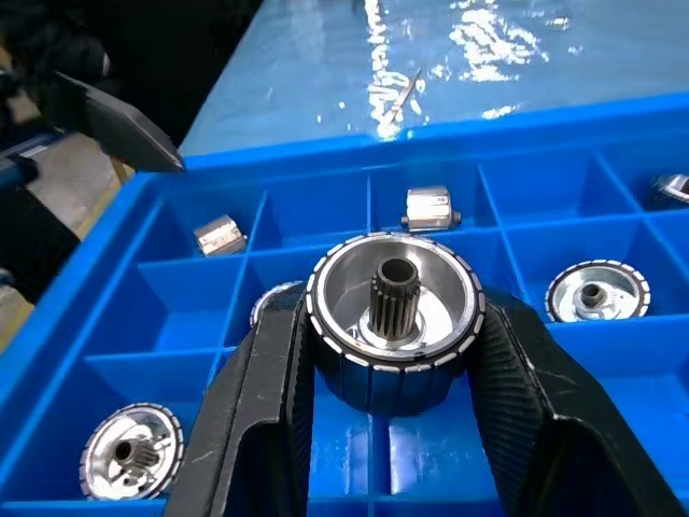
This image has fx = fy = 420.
Since the metal roller won't move, the bright blue plastic compartment tray at pixel 142,318 must go to the right in the image to meet it.
Camera depth of the metal roller relative to the bright blue plastic compartment tray at pixel 142,318: closer.
